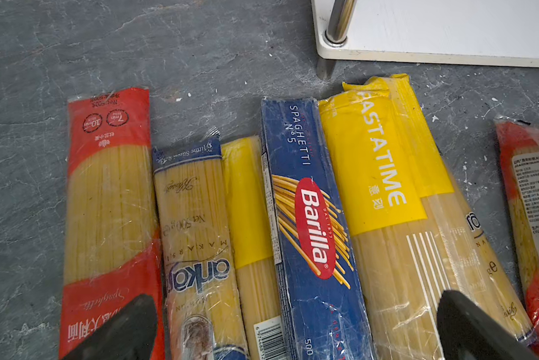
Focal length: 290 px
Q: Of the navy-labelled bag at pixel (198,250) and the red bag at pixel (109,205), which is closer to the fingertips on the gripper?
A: the navy-labelled bag
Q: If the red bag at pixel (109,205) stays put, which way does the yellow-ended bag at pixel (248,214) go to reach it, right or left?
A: left
